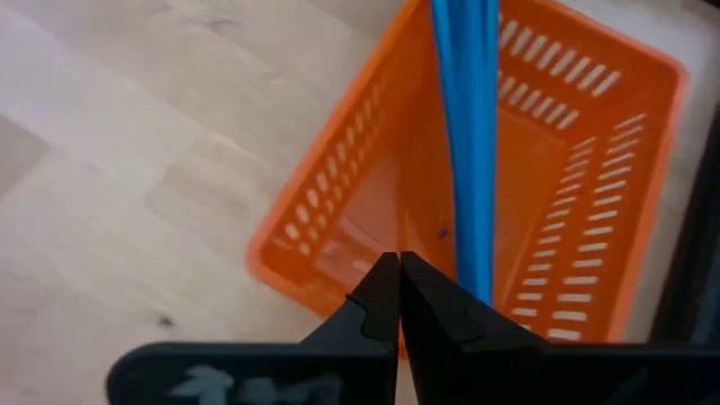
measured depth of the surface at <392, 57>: 14.5 centimetres
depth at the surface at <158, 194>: 16.8 centimetres
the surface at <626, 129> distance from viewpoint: 16.1 centimetres
